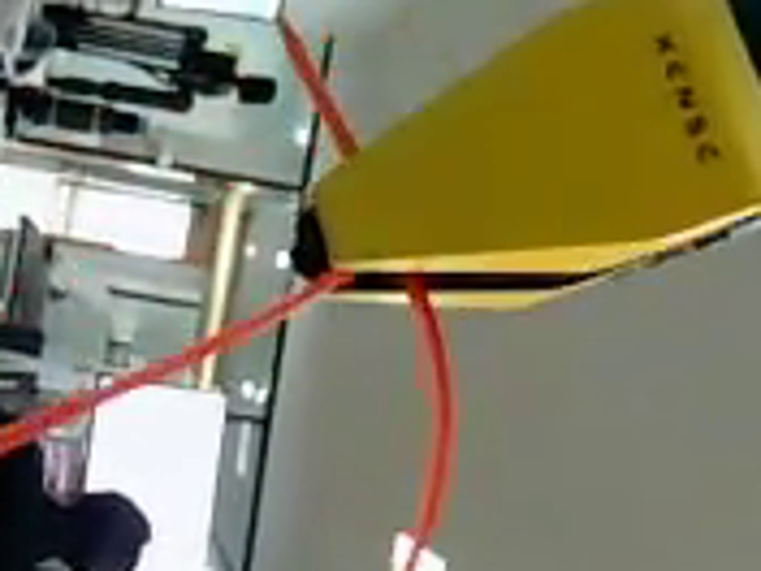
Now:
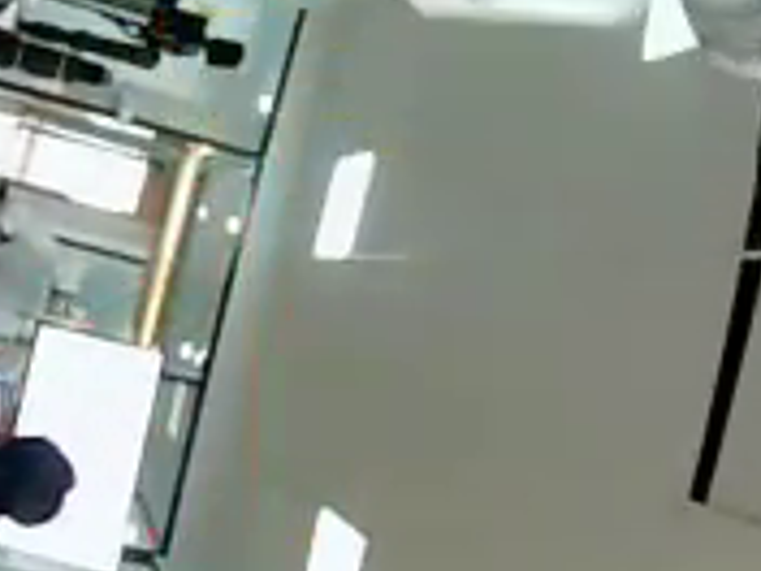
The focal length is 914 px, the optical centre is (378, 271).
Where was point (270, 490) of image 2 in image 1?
[344, 522]
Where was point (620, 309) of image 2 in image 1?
[679, 306]
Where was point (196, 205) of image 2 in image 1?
[243, 243]
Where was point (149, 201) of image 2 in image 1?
[196, 244]
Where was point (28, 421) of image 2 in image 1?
[97, 476]
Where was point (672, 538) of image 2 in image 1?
[756, 529]
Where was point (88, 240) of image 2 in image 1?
[139, 288]
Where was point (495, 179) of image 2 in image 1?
hidden
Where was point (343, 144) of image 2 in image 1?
hidden
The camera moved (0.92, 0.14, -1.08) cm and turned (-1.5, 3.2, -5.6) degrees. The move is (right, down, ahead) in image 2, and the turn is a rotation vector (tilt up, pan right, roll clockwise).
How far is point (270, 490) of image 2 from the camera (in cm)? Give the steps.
In image 1: (344, 522)
Lens distortion: small
Corrected for the turn = (344, 522) rotated by (1.5, -3.2, 5.6) degrees = (270, 491)
Disparity in y = 491 − 490 = 1 px, too small to triangulate
Estimated depth ≈ 502.6 cm
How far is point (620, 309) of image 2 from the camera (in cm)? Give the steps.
In image 1: (679, 306)
Lens distortion: too large to triangulate
Estimated depth ≈ 255.2 cm
